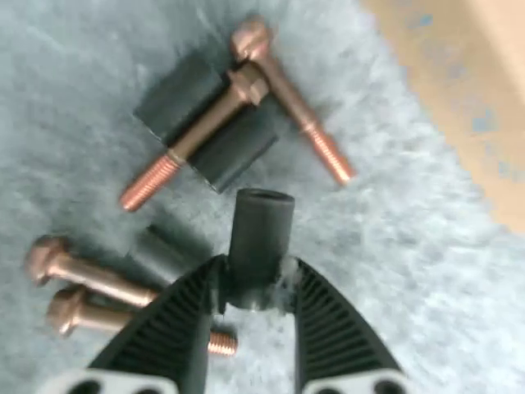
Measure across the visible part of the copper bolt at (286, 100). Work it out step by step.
True size ≈ 6.5 cm
Edge pixels: (241, 24), (326, 167)
Size in the image = √((326 - 241)² + (167 - 24)²) = 166 px
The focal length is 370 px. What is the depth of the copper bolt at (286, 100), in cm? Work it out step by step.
Distance from the camera = focal length · true size / size in the image = 370 · 6.5 / 166 = 14.5 cm
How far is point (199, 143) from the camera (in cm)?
14.2
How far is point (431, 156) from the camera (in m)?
0.17
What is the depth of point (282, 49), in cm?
15.2
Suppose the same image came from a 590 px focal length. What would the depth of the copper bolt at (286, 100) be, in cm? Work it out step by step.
Distance from the camera = focal length · true size / size in the image = 590 · 6.5 / 166 = 23.1 cm
